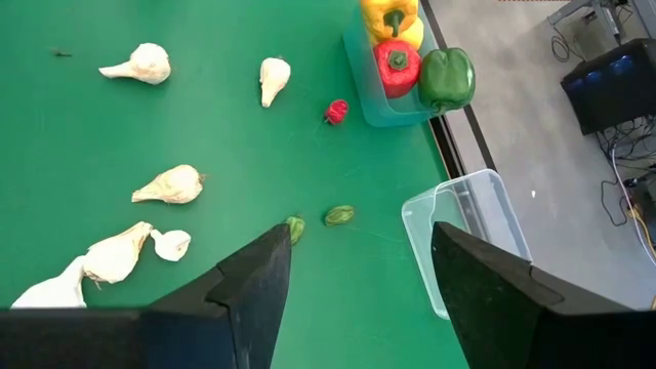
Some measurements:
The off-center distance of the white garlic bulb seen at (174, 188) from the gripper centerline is 17 centimetres to the left.
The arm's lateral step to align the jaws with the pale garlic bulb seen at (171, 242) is 17 centimetres to the left.
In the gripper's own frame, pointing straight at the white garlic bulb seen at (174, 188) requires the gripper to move down.
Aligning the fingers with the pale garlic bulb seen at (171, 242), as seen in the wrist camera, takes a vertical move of 12 centimetres down.
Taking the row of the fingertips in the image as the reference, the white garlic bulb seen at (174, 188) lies above it.
